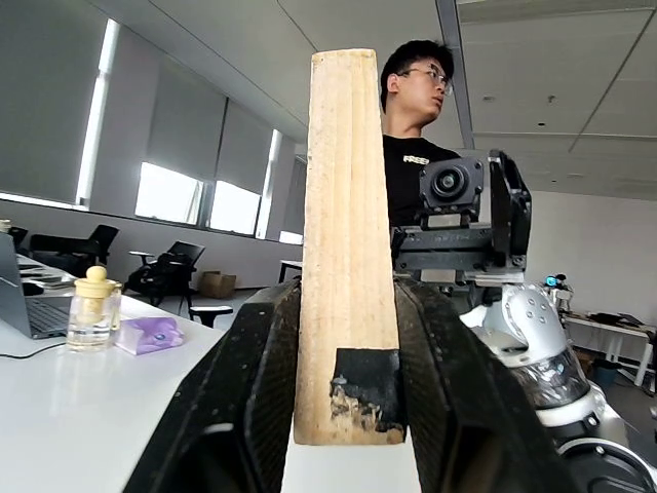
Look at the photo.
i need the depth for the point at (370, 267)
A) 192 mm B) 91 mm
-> B
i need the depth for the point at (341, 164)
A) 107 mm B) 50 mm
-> A
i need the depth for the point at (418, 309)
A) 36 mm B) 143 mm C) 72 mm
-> C
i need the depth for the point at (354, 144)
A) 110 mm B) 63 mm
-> A
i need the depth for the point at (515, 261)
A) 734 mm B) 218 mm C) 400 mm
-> B
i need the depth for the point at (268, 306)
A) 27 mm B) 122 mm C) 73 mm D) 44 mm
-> C
